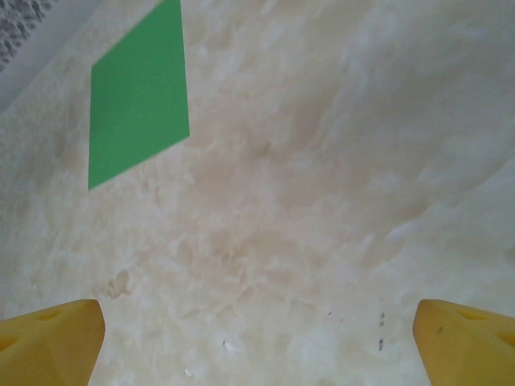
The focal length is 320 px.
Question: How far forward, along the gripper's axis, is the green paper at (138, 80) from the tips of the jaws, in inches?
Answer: ~13.2 inches

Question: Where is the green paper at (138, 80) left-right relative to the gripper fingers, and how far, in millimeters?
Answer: 142 millimeters left

